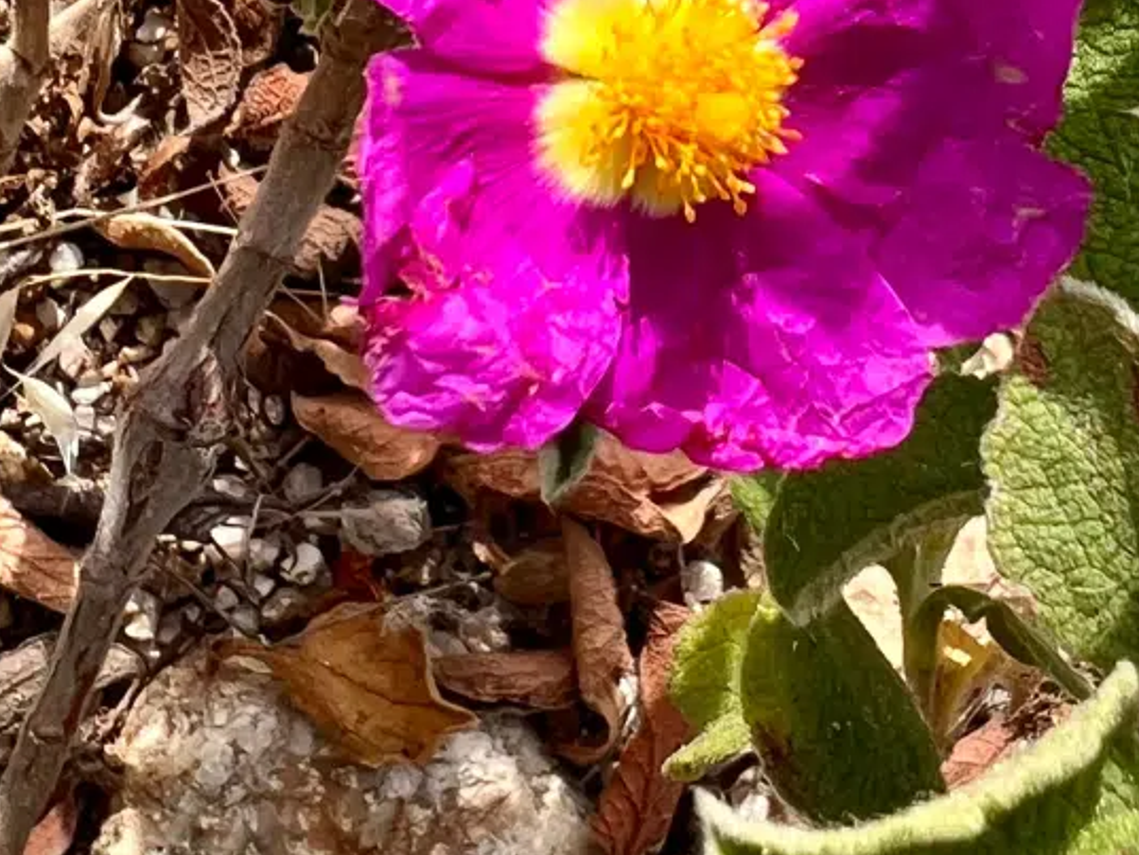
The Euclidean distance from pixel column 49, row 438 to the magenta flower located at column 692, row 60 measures thirteen centimetres.
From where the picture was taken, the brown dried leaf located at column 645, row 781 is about thirty-seven centimetres away.
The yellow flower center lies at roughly twenty-seven centimetres from the camera.
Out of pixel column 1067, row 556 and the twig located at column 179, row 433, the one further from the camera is the twig located at column 179, row 433.
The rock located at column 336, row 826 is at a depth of thirty-seven centimetres.
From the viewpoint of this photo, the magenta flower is twenty-seven centimetres away.
